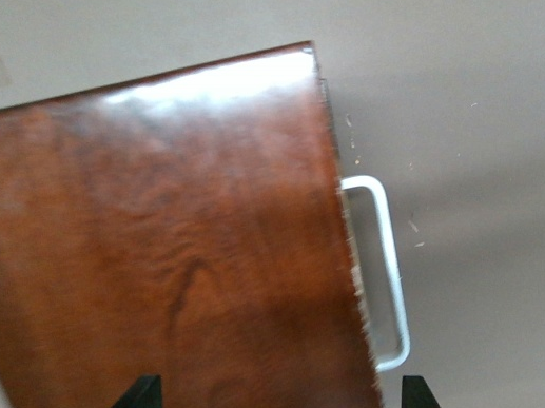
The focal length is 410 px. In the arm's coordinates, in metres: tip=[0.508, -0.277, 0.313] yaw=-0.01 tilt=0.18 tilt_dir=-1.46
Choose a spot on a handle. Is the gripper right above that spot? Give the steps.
Handle: pixel (357, 181)
Spot straight below the gripper: (288, 282)
Error right in the picture: about 0.075 m
Error up in the picture: about 0.035 m
Picture right, in the arm's axes = (cos(yaw), sin(yaw)) = (cos(-0.01), sin(-0.01)) = (1.000, -0.010)
Picture up, in the arm's axes = (-sin(yaw), cos(yaw)) = (0.010, 1.000)
Move = error right * picture right + error up * picture up = 0.075 * (1.000, -0.010) + 0.035 * (0.010, 1.000) = (0.075, 0.034) m
Goal = tip + move = (0.508, -0.277) + (0.075, 0.034) = (0.583, -0.243) m
Distance to move = sqrt(0.075^2 + 0.034^2) = 0.082 m
Lined up (within 0.02 m)? 0.082 >= 0.02, so no
